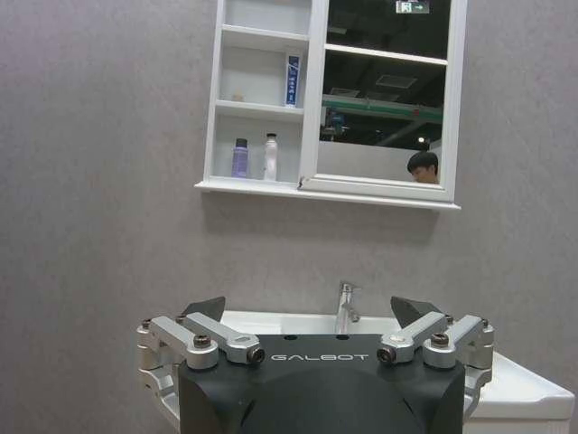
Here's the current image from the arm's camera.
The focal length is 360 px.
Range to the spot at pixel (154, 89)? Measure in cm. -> 110.4
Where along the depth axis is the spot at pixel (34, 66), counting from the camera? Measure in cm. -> 107.0
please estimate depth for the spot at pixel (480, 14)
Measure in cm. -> 120.7
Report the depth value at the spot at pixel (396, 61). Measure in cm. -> 108.6
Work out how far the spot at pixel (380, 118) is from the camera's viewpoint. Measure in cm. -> 108.8
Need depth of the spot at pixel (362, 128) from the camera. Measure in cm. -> 108.4
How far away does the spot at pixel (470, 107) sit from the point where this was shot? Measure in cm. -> 120.7
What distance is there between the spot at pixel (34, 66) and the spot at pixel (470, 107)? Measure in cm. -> 140.4
